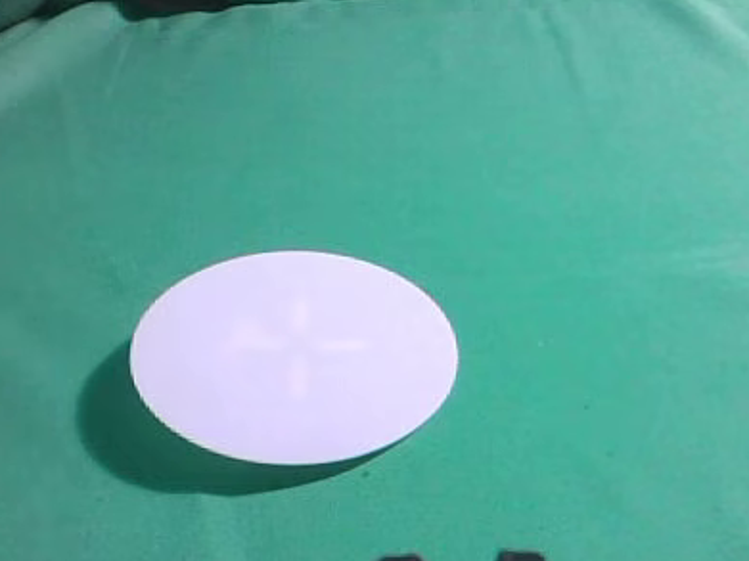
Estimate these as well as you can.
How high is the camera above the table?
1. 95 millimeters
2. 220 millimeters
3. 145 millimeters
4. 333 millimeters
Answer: 2.
